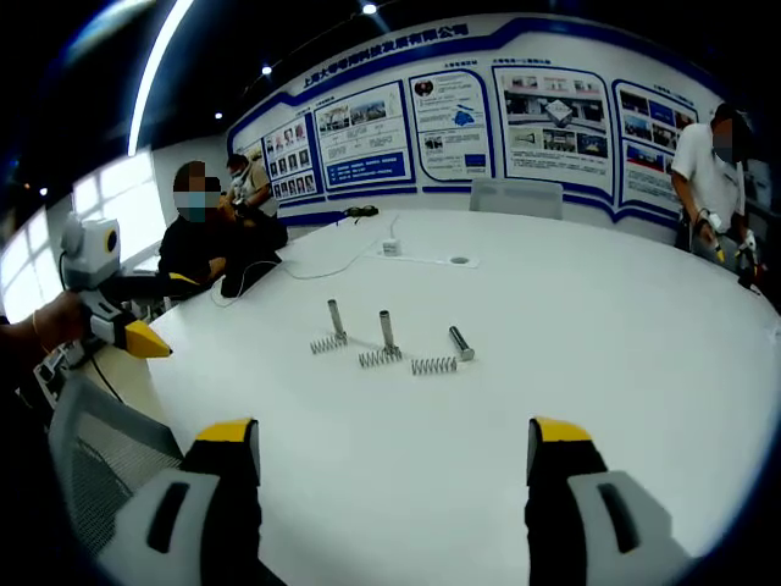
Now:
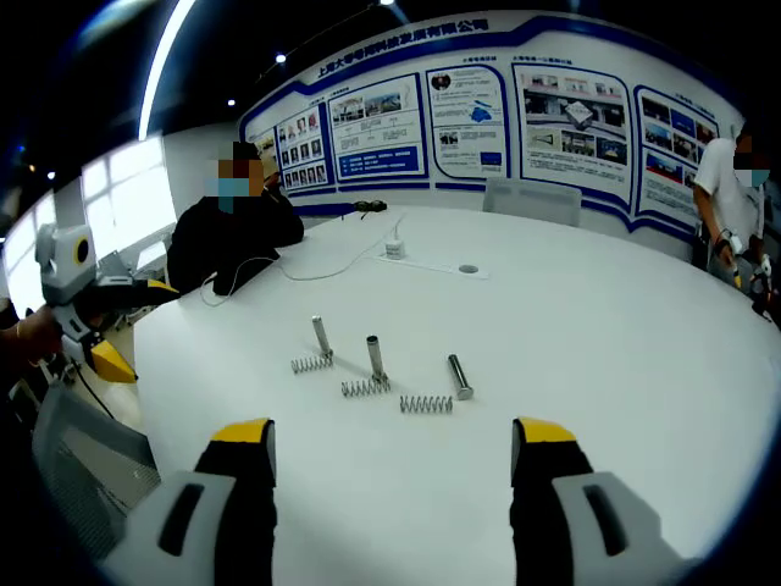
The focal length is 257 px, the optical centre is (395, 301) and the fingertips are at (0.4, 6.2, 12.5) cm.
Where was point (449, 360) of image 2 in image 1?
[450, 331]
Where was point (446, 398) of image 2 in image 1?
[450, 358]
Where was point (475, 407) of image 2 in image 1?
[477, 366]
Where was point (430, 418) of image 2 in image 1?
[438, 377]
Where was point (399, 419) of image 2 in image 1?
[411, 381]
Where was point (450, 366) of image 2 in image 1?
[452, 336]
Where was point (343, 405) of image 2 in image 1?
[360, 374]
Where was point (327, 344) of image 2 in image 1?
[341, 326]
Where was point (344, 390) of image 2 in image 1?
[361, 360]
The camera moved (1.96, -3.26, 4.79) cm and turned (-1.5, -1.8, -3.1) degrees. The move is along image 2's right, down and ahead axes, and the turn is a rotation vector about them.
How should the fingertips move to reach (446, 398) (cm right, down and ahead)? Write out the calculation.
In image 1: (450, 358)
Lens distortion: too large to triangulate
Estimated depth ≈ 23.3 cm
Right of the camera ≈ 4.9 cm
Down from the camera ≈ 9.4 cm
From the fingertips = (right, down, depth) − fingertips = (4.9, 9.4, 23.3) − (0.4, 6.2, 12.5) = (4.5, 3.2, 10.8) cm
If I closed now, would that point be between the fingertips? no
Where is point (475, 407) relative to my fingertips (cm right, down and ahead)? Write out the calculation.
In image 1: (477, 366)
Lens distortion: too large to triangulate
Estimated depth ≈ 23.3 cm
Right of the camera ≈ 8.0 cm
Down from the camera ≈ 10.6 cm
From the fingertips = (right, down, depth) − fingertips = (8.0, 10.6, 23.3) − (0.4, 6.2, 12.5) = (7.6, 4.4, 10.8) cm
If I closed now, would that point be between the fingertips? no
